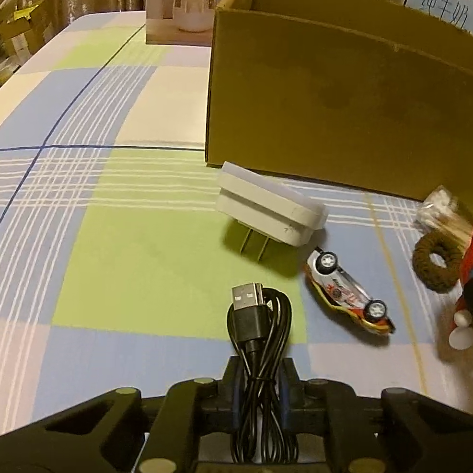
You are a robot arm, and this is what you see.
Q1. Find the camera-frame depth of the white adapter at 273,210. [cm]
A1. 18.4 cm

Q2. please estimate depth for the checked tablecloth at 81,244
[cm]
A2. 21.1 cm

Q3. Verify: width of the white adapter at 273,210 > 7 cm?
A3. no

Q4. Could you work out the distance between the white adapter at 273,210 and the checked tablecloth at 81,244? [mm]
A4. 127 mm

